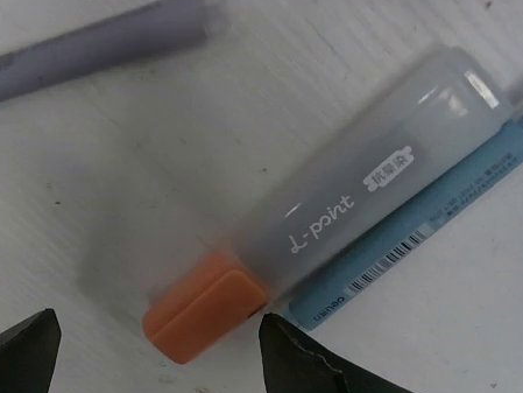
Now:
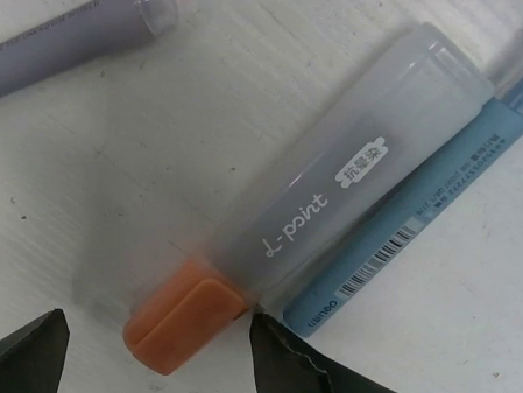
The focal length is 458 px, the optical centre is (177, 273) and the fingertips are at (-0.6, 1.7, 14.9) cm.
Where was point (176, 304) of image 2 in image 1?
[200, 294]
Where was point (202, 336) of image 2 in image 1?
[221, 328]
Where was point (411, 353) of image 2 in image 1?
[411, 356]
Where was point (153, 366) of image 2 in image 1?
[170, 355]
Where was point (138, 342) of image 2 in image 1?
[157, 330]
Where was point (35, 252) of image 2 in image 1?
[63, 237]
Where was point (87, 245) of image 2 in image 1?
[115, 233]
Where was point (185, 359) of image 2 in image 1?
[202, 350]
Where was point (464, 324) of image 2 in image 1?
[465, 332]
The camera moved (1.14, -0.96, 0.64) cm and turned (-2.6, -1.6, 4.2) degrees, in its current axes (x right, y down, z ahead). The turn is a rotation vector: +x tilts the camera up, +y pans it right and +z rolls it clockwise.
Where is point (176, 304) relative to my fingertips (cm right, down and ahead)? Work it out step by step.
In image 1: (200, 294)
Lens distortion: small
With the camera's turn undone = (200, 294) rotated by (2.6, 1.6, -4.2) degrees = (214, 271)
Shift in x = 214 - 176 = 38 px
Pixels from centre = 214 - 177 = 37 px
Depth = (focal length * move right - pixels from centre * move ahead) / shift = (458 * 1.14 - 37 * 0.64) / 38 = (522.12 - 23.68) / 38 = 498.44 / 38 = 13.1 cm
Right of the camera = (x - centre x) * depth / focal length = (176 - 177) * 13.1 / 458 = 0.0 cm
Down from the camera = (y - centre y) * depth / focal length = (304 - 273) * 13.1 / 458 = 0.9 cm
Offset = (right, down, depth) - fingertips = (0.0, 0.9, 13.1) - (-0.6, 1.7, 14.9) = (0.6, -0.8, -1.8) cm
Would the fingertips close on that exact spot? no
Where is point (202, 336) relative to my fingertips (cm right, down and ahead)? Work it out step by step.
In image 1: (221, 328)
Lens distortion: small
With the camera's turn undone = (221, 328) rotated by (2.6, 1.6, -4.2) degrees = (237, 303)
Shift in x = 237 - 202 = 35 px
Pixels from centre = 237 - 177 = 60 px
Depth = (focal length * move right - pixels from centre * move ahead) / shift = (458 * 1.14 - 60 * 0.64) / 35 = (522.12 - 38.4) / 35 = 483.72 / 35 = 13.8 cm
Right of the camera = (x - centre x) * depth / focal length = (202 - 177) * 13.8 / 458 = 0.8 cm
Down from the camera = (y - centre y) * depth / focal length = (336 - 273) * 13.8 / 458 = 1.9 cm
Offset = (right, down, depth) - fingertips = (0.8, 1.9, 13.8) - (-0.6, 1.7, 14.9) = (1.4, 0.2, -1.1) cm
Would the fingertips close on that exact spot? yes
